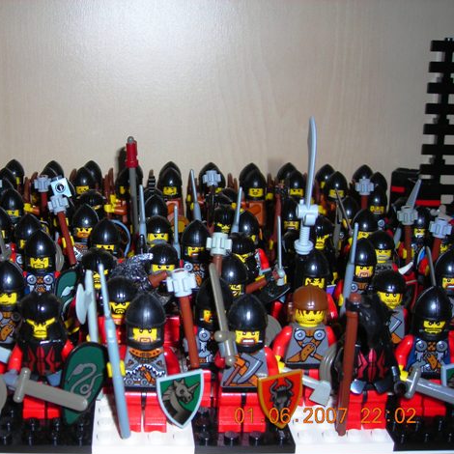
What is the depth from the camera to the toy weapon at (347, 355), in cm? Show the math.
Opposite edges: (354, 292), (340, 436)
Actual size parallel to the image plane ≈ 4.6 cm
Apparent size = √((354 − 340)² + (436 − 292)²) = 145 px
Focal length ≈ 730 px
Depth = focal length × actual size ÷ apparent size = 730 × 4.6 ÷ 145 = 23.2 cm
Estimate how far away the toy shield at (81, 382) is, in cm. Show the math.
Opposite edges: (86, 342), (72, 423)
Actual size parallel to the image plane ≈ 2.7 cm
Apparent size = √((86 − 72)² + (423 − 342)²) = 82 px
Depth = focal length × actual size ÷ apparent size = 730 × 2.7 ÷ 82 = 24.0 cm
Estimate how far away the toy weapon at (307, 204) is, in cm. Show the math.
Opposite edges: (312, 116), (305, 255)
Actual size parallel to the image plane ≈ 5.6 cm
Apparent size = √((312 − 305)² + (255 − 116)²) = 139 px
Depth = focal length × actual size ÷ apparent size = 730 × 5.6 ÷ 139 = 29.4 cm
